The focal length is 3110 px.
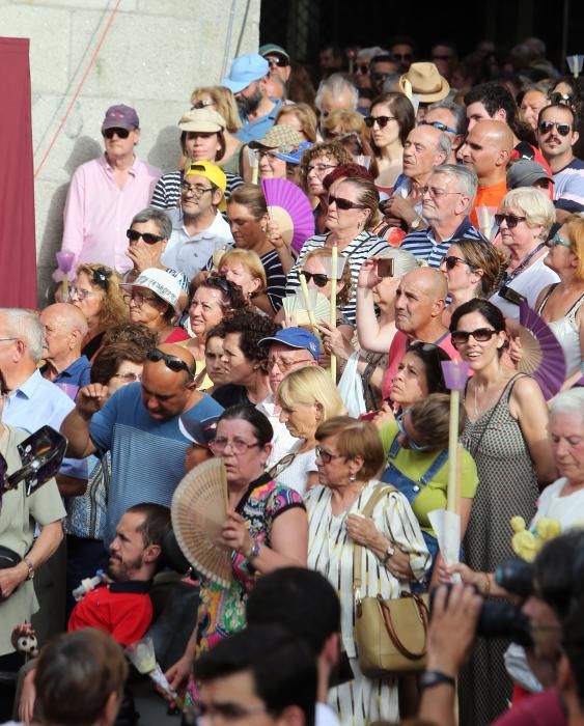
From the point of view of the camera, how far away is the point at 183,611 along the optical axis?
1230 centimetres

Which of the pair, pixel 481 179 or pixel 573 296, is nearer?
pixel 573 296

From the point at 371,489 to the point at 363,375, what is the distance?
318 centimetres

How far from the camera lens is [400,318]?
45.4ft

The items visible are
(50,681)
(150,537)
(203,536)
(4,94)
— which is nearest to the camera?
(50,681)

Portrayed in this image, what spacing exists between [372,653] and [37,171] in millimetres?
11708

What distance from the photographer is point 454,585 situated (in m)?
7.63

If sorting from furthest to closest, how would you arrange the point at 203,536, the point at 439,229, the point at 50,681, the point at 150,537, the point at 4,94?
the point at 4,94, the point at 439,229, the point at 150,537, the point at 203,536, the point at 50,681

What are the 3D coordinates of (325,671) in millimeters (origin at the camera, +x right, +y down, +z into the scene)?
(83, 776, 7824)

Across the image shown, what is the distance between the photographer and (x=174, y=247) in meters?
19.1

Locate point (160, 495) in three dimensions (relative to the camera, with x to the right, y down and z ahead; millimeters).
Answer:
(-563, 565, 13297)

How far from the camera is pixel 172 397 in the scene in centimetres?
1321

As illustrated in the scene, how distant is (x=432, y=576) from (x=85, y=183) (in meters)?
10.0

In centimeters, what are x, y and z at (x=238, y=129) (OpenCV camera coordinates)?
(-38, -163, 2172)

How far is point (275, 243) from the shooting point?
59.2 feet

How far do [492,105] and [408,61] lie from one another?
1042cm

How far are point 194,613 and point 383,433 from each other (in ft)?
3.62

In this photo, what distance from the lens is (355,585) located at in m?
11.4

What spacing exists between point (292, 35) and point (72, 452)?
2330cm

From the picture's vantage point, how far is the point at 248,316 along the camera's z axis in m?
14.8

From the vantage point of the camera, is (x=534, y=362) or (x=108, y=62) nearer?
(x=534, y=362)

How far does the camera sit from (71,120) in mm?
22281

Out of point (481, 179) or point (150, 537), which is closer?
point (150, 537)
